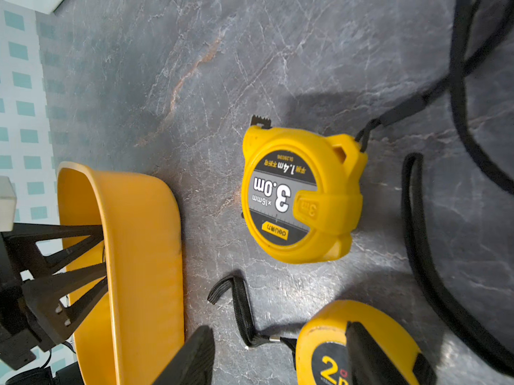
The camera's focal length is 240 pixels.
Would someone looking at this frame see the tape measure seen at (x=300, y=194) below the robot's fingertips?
No.
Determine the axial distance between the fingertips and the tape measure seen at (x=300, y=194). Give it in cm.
Approx. 3.1cm.
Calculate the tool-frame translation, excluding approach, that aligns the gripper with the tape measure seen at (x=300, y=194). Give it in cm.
Right: 0.9cm, then up: 4.7cm.
